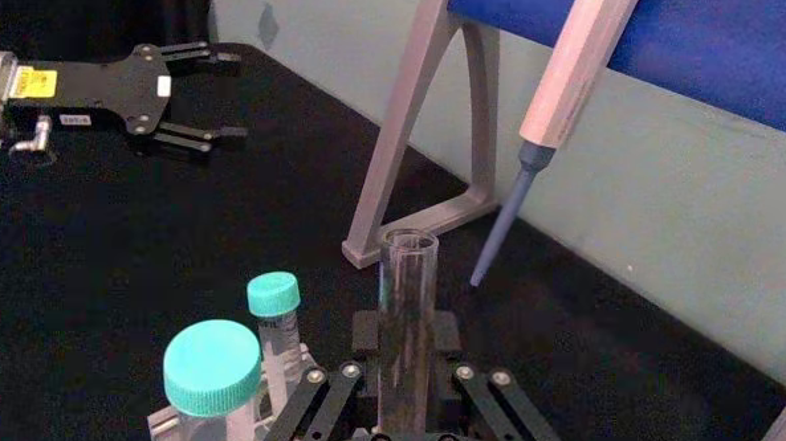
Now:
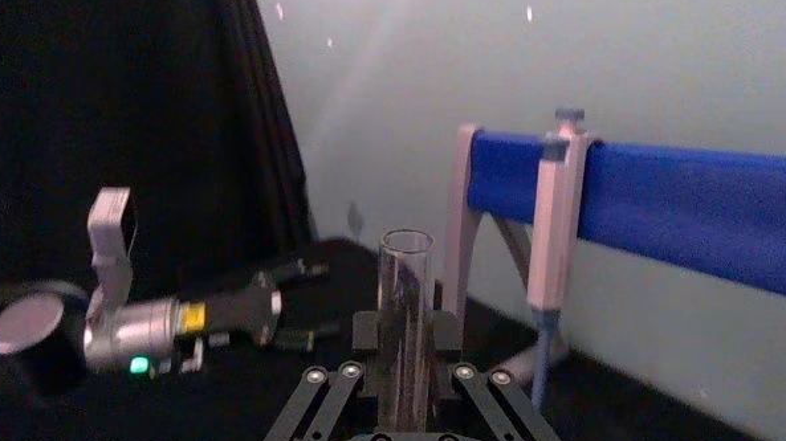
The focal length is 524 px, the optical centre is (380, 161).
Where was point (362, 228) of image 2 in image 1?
[275, 37]
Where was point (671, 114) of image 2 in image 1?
out of view
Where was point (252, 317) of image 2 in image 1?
[127, 99]
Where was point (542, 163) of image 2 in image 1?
out of view
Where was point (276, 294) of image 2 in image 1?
[165, 78]
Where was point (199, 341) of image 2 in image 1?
[44, 116]
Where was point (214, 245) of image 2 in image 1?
[84, 23]
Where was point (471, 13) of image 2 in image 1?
out of view
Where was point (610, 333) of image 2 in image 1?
[549, 193]
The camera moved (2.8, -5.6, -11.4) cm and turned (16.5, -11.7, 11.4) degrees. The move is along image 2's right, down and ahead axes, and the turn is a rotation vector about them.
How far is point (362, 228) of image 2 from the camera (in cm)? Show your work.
Match in image 1: (275, 37)
Lens distortion: small
With the camera's turn undone = (275, 37) rotated by (-16.5, 11.7, -11.4) degrees = (378, 202)
Shift in y = 202 - 228 = -26 px
Pixels from centre = 202 - 161 = 41 px
Depth = (focal length * move down - pixels from centre * move ahead) / shift = (524 * (-5.6) - 41 * (-11.4)) / (-26) = (-2934.4 - (-467.4)) / (-26) = -2467 / (-26) = 94.9 cm
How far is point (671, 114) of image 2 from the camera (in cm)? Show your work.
Match in image 1: out of view, so can't triangulate
Depth by eye ≈ 41.1 cm
